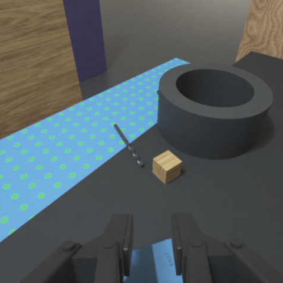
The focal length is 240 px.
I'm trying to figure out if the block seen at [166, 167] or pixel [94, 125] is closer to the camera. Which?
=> block seen at [166, 167]
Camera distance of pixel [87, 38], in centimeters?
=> 159.5
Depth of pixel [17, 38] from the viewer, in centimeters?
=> 54.6
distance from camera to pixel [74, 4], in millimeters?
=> 1426
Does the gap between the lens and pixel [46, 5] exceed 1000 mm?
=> No
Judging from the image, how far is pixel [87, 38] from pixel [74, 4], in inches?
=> 8.6
